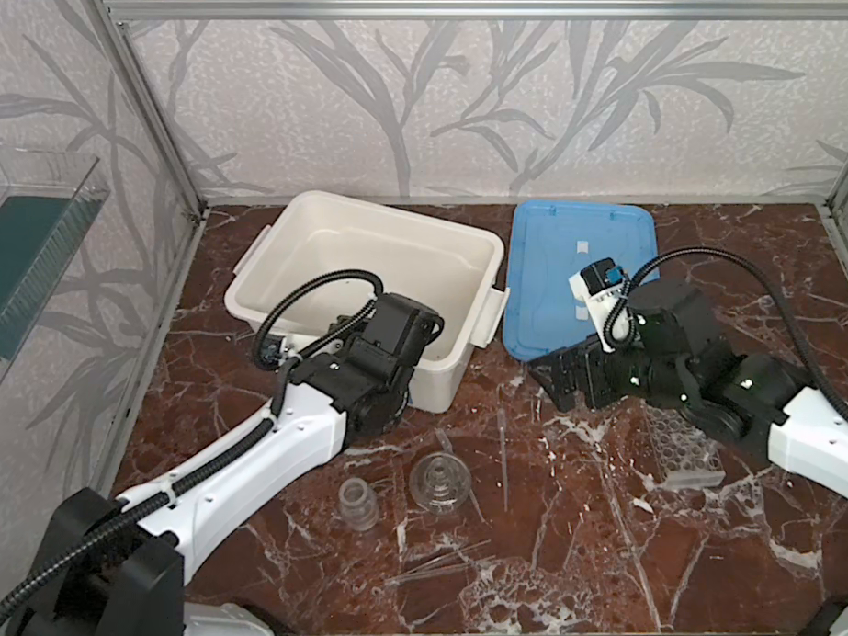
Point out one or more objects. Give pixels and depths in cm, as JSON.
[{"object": "clear glass alcohol lamp", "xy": [440, 482], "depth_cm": 84.7}, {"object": "small clear glass beaker", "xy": [357, 503], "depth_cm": 81.2}]
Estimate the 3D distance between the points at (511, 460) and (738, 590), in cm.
31.7
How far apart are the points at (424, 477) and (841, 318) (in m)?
0.705
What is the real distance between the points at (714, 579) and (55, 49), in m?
1.082
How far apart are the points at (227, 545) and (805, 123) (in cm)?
110.4
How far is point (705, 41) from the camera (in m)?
1.043
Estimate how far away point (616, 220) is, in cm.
121.4
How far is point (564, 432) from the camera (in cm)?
95.1
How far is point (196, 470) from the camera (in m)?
0.474
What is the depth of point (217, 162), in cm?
120.7
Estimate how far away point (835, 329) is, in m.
1.070
